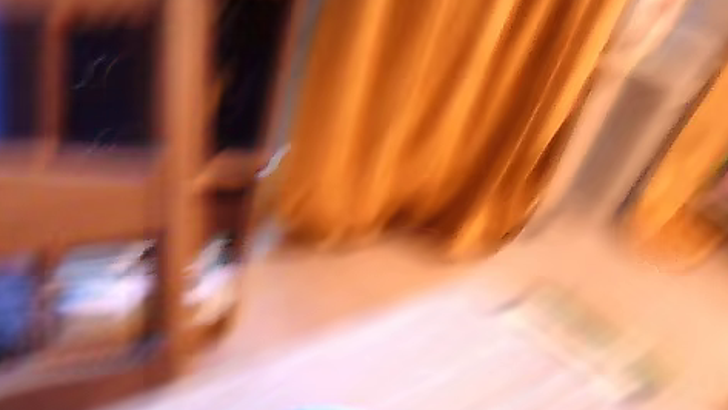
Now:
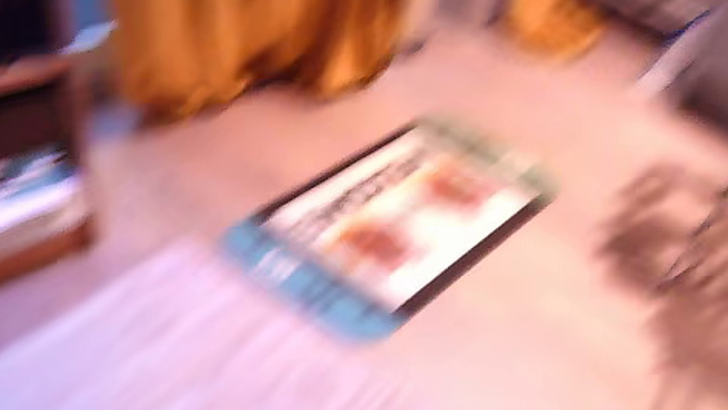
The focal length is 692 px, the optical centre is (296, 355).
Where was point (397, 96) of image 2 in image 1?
[518, 267]
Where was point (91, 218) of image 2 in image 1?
[234, 308]
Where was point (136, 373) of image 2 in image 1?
[465, 371]
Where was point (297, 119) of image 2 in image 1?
[424, 268]
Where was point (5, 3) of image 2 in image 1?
[226, 111]
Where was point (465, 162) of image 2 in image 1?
[580, 338]
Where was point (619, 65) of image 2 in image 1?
out of view
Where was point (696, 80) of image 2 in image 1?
out of view
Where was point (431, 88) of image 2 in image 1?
[550, 267]
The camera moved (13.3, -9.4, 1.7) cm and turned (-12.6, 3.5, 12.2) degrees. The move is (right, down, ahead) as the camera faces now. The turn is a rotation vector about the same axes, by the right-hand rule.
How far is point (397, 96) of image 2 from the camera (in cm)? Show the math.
In image 1: (518, 267)
Lens distortion: small
With the camera's turn undone = (518, 267) rotated by (12.6, -3.5, -12.2) degrees = (443, 66)
Disparity in x = 443 − 397 = 46 px
Pixels from centre = 443 − 296 = 147 px
Depth = (focal length × move right − pixels from centre × move ahead) / disparity = (692 × 13.3 − 147 × 1.7) / 46 = (9203.6 − 249.9) / 46 = 8953.7 / 46 = 194.6 cm
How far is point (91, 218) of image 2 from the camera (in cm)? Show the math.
In image 1: (234, 308)
Lens distortion: small
With the camera's turn undone = (234, 308) rotated by (12.6, -3.5, -12.2) degrees = (162, 170)
Disparity in x = 162 − 91 = 71 px
Pixels from centre = 162 − 296 = -134 px
Depth = (focal length × move right − pixels from centre × move ahead) / disparity = (692 × 13.3 − (-134) × 1.7) / 71 = (9203.6 − (-227.8)) / 71 = 9431.4 / 71 = 132.8 cm
